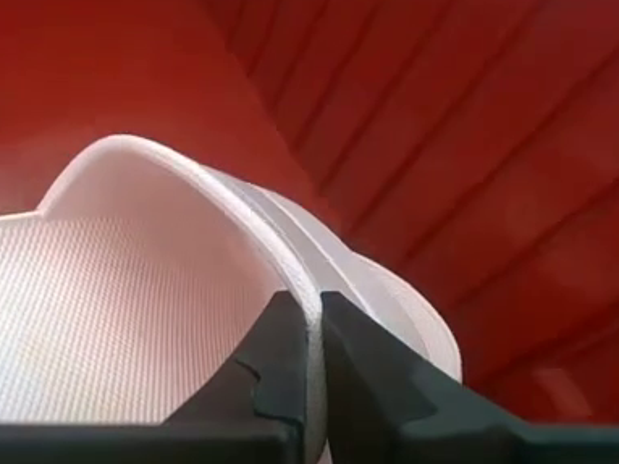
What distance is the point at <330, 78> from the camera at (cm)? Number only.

28.3

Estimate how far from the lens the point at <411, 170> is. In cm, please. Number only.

25.3

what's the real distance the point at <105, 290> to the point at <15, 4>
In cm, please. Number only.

25.4

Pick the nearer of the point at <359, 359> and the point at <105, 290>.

point at <359, 359>

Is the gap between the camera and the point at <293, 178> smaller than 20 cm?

Nope

